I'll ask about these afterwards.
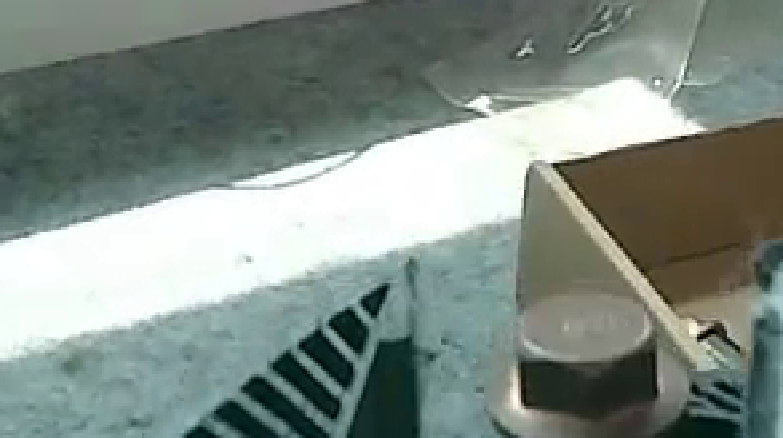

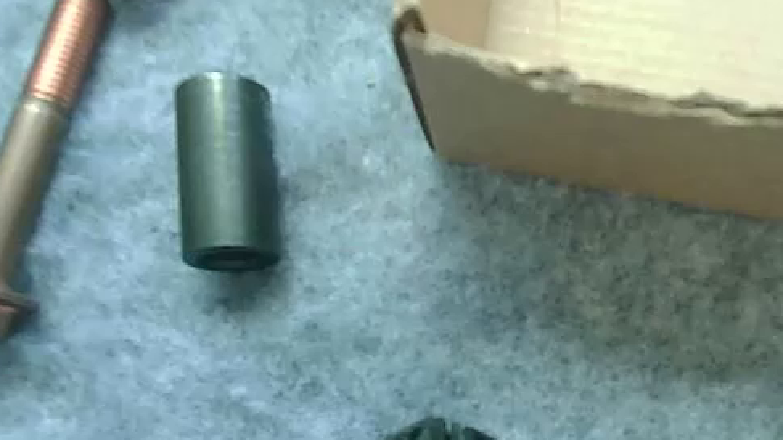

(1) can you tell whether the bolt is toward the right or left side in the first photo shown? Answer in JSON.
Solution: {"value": "right"}
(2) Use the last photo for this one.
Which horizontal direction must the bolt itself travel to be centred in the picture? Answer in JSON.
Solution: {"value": "right"}
